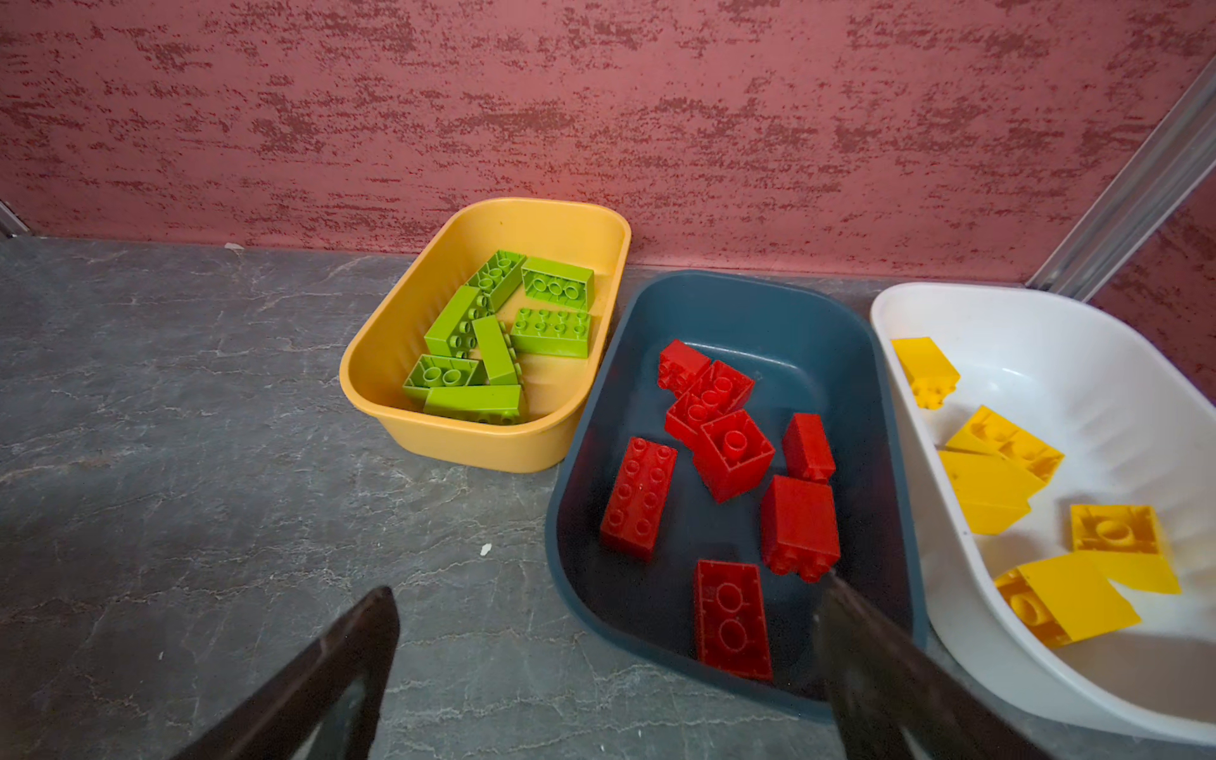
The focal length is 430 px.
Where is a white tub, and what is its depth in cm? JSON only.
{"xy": [1049, 360], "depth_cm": 31.3}
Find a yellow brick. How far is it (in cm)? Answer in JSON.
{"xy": [931, 373], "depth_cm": 29.6}
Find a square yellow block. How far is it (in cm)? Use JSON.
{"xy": [1061, 597], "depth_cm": 20.3}
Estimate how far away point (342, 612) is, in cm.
23.8
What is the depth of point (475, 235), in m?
0.406
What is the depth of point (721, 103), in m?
0.358
